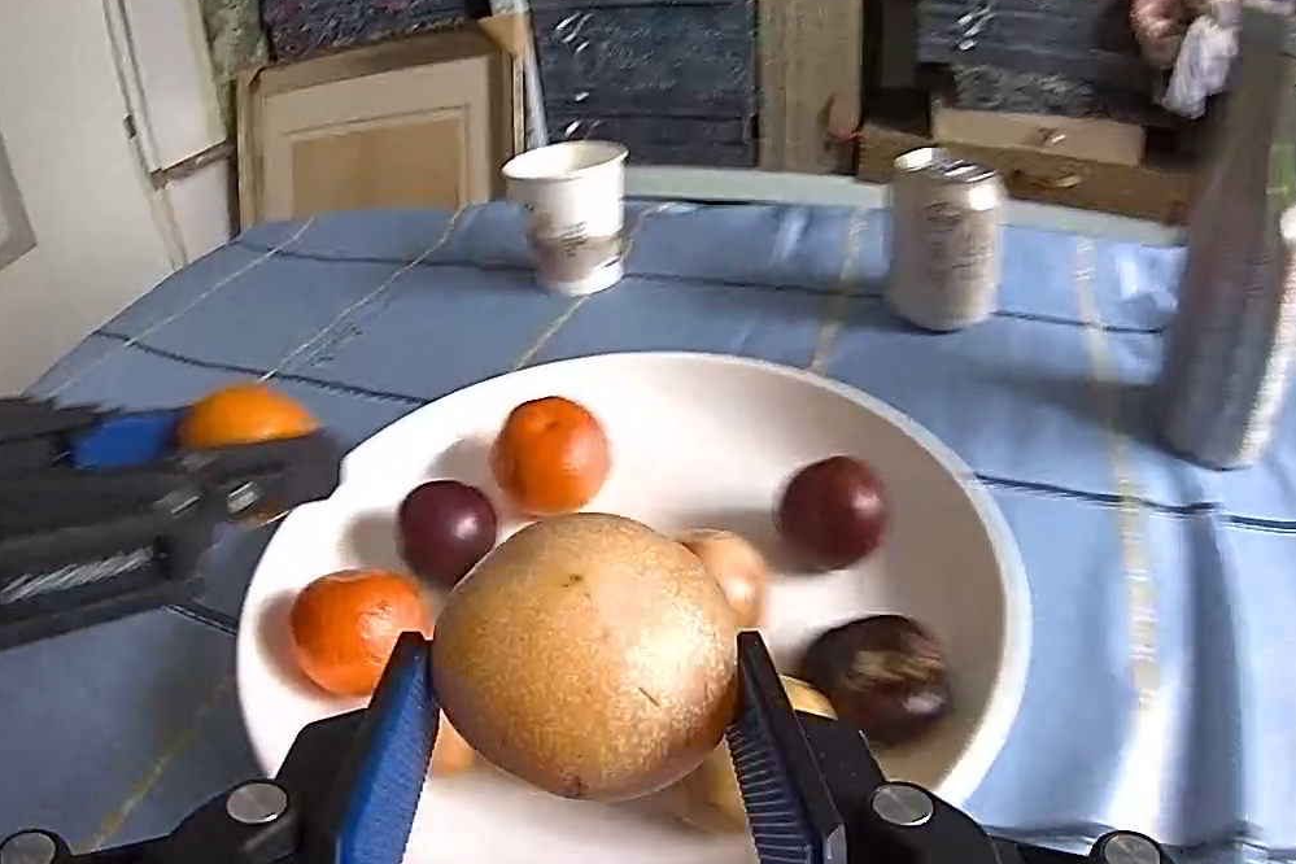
If you spun the picture half a turn, which of the tan round fruit at pixel (589, 641) or the orange fruit at pixel (553, 448) would sit higher in the frame?
the tan round fruit
After exchanging the positions of the orange fruit at pixel (553, 448) and the tan round fruit at pixel (589, 641), would the camera see the tan round fruit at pixel (589, 641) as the more distant of the two?
yes
